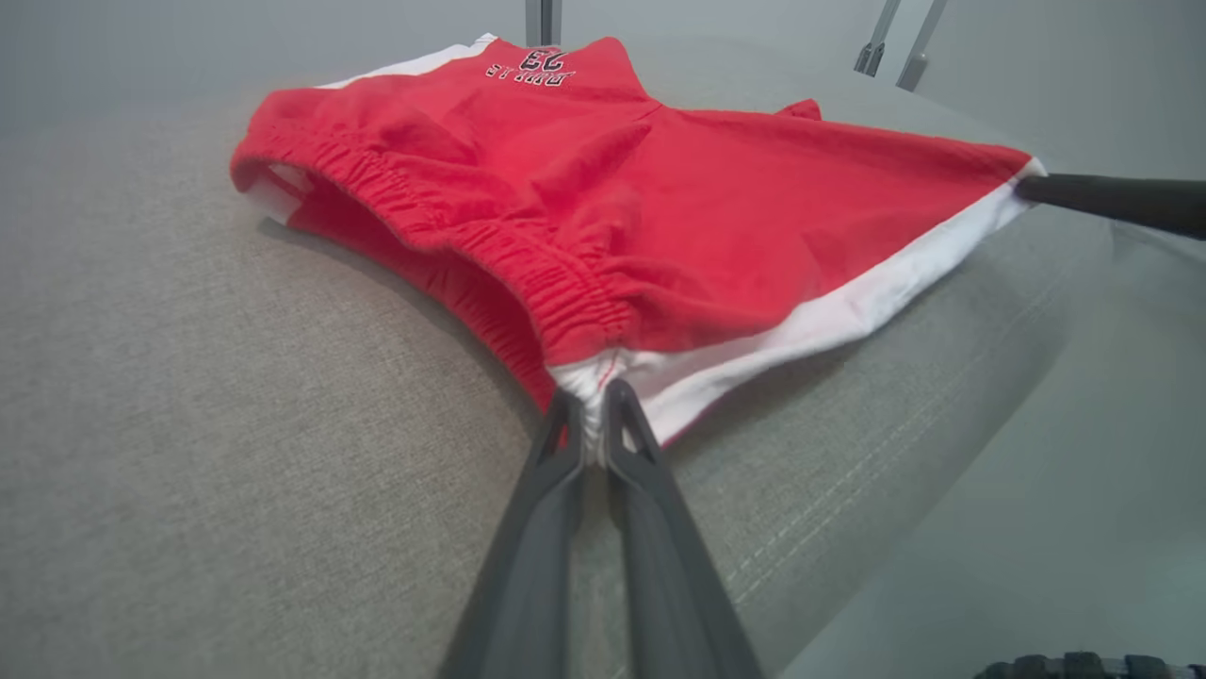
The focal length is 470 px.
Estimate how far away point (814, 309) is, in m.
0.175
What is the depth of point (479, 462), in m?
0.141
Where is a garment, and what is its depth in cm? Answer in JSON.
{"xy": [680, 196], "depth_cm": 22.5}
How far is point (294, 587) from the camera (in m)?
0.114
